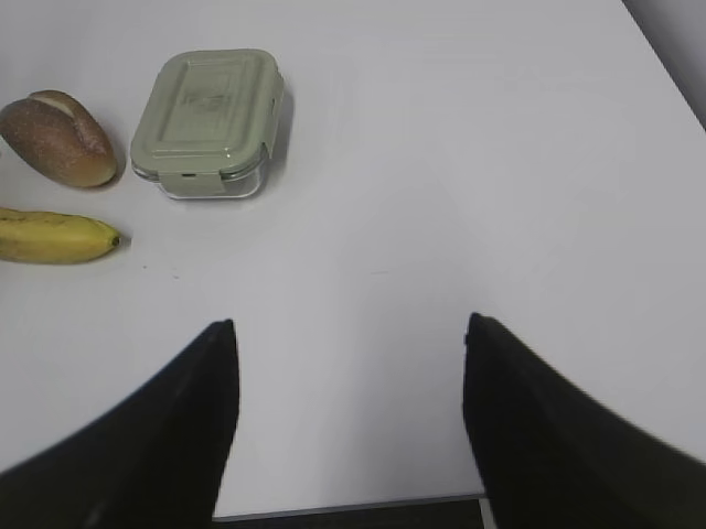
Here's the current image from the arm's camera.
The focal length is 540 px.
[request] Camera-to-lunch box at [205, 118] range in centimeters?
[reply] 42 cm.
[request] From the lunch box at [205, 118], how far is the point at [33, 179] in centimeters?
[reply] 18 cm.
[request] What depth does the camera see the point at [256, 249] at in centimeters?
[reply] 42 cm.
